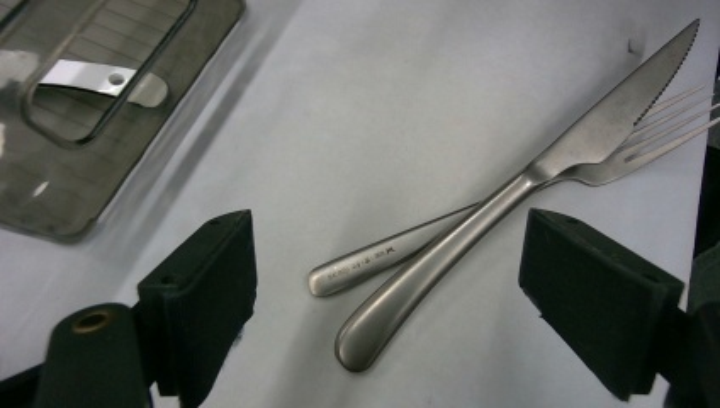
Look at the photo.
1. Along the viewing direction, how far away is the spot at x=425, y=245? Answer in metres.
Looks like 0.161 m.
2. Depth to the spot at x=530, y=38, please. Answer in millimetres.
201 mm or so.
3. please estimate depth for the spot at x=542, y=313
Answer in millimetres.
The depth is 90 mm.
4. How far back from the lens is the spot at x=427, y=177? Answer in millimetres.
The spot at x=427, y=177 sits about 172 mm away.
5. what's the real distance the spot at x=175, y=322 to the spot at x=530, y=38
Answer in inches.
I'd say 8.5 in.
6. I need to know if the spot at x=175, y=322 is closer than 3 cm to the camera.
no
